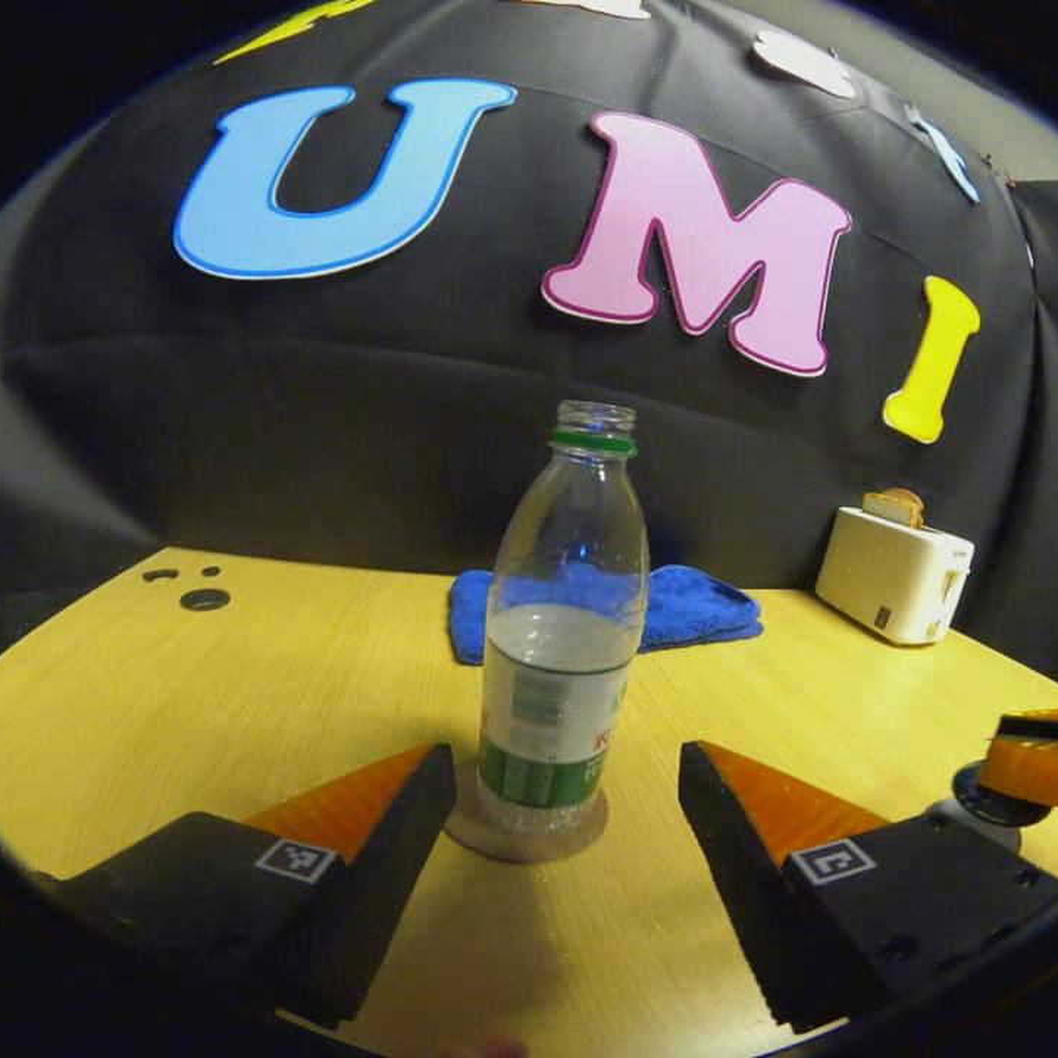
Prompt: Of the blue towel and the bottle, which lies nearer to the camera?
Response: the bottle

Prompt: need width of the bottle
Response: approximately 2.4 in

